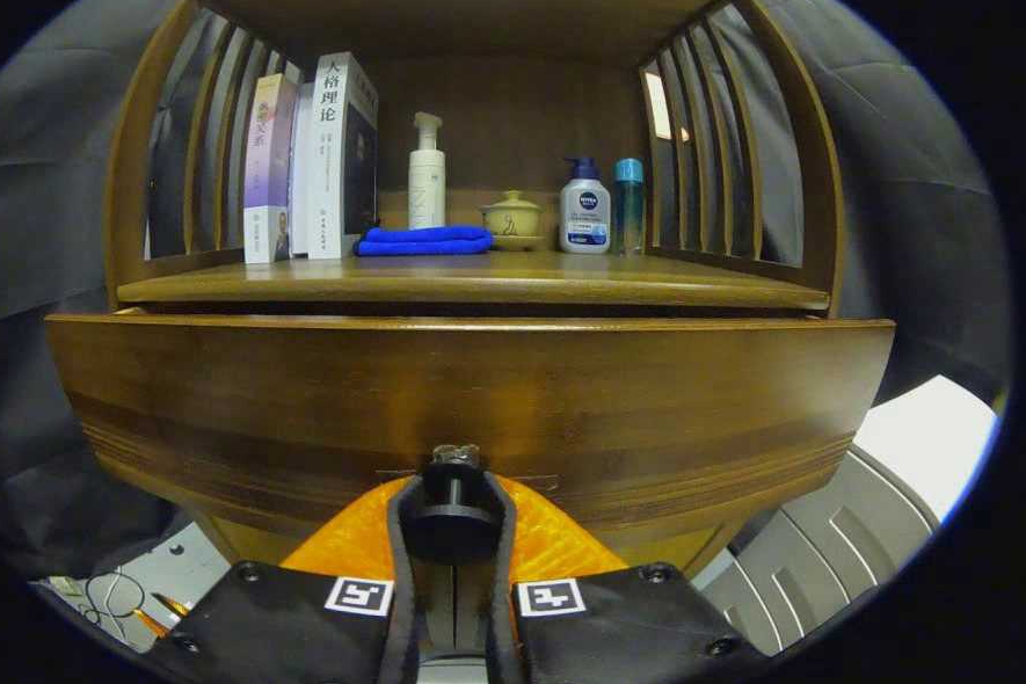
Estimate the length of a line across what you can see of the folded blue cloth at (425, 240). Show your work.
Physical size ≈ 13.6 cm
Edge pixels: (359, 241), (493, 239)
Size in the image = √((493 - 359)² + (241 - 239)²) = 134 px
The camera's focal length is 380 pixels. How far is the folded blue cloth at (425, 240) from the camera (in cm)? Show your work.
Depth = focal length × physical size / size in the image = 380 × 13.6 / 134 = 38.6 cm
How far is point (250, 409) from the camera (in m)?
0.15
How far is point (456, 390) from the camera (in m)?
0.14
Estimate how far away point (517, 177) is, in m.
0.50
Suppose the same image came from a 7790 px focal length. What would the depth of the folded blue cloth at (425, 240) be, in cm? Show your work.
Depth = focal length × physical size / size in the image = 7790 × 13.6 / 134 = 790.6 cm
